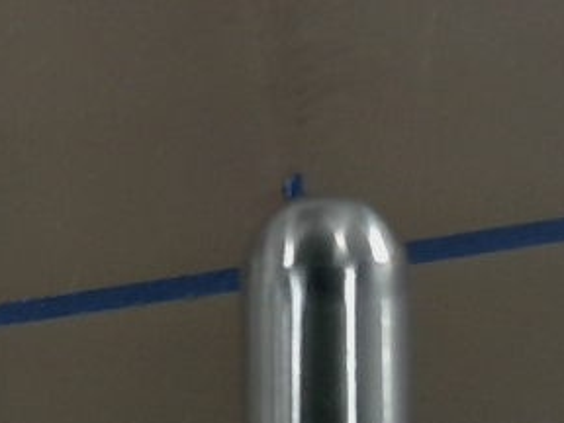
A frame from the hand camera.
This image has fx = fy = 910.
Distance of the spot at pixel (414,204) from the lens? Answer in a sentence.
The camera is 15.0 in from the spot at pixel (414,204).
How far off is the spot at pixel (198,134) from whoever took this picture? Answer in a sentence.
It's roughly 15.4 in from the lens.
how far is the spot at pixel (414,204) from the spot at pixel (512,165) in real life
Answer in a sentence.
It comes to 1.7 in.
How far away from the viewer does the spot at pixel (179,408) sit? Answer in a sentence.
The camera is 14.6 in from the spot at pixel (179,408).
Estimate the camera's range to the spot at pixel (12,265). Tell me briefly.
Maybe 15.2 in.
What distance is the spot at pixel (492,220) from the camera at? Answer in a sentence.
The depth is 14.8 in.
